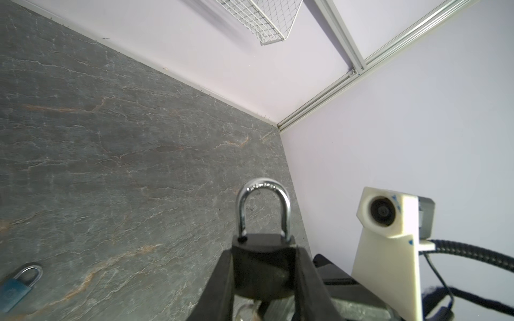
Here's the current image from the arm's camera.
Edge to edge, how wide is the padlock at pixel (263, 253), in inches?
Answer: 1.2in
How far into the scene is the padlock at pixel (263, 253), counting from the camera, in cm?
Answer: 8.4cm
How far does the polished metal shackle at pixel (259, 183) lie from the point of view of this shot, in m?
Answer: 0.083m
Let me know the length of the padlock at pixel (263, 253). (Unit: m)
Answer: 0.055m
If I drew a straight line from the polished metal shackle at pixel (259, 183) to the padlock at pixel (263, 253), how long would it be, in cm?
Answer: 3.1cm
